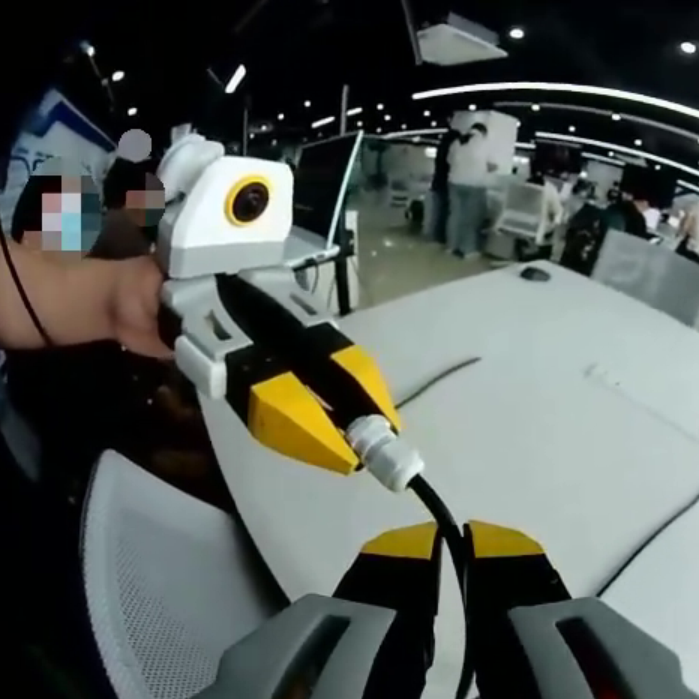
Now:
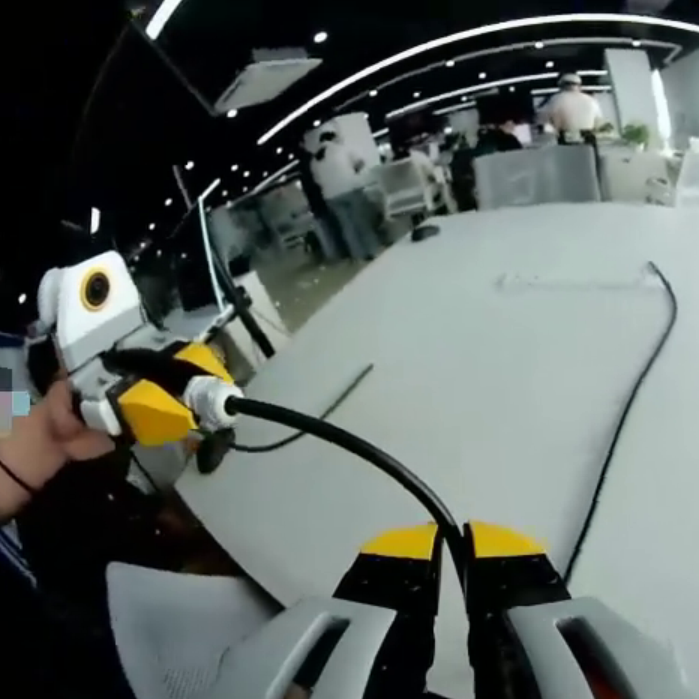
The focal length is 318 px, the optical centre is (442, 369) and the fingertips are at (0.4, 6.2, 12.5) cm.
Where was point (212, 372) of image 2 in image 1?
[382, 410]
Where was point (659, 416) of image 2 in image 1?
[663, 563]
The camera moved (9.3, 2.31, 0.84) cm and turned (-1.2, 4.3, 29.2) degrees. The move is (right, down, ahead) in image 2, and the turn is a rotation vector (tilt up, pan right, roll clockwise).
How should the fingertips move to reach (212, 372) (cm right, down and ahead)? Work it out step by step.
Match in image 1: (382, 410)
Lens distortion: too large to triangulate
Depth ≈ 13.2 cm
Right of the camera ≈ -11.8 cm
Down from the camera ≈ 0.2 cm
From the fingertips = (right, down, depth) − fingertips = (-11.8, 0.2, 13.2) − (0.4, 6.2, 12.5) = (-12.2, -6.0, 0.7) cm
Between the fingers? no
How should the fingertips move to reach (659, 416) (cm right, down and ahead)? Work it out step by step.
Match in image 1: (663, 563)
Lens distortion: too large to triangulate
Depth ≈ 27.1 cm
Right of the camera ≈ 22.4 cm
Down from the camera ≈ 4.8 cm
From the fingertips = (right, down, depth) − fingertips = (22.4, 4.8, 27.1) − (0.4, 6.2, 12.5) = (22.0, -1.4, 14.6) cm
Between the fingers? no
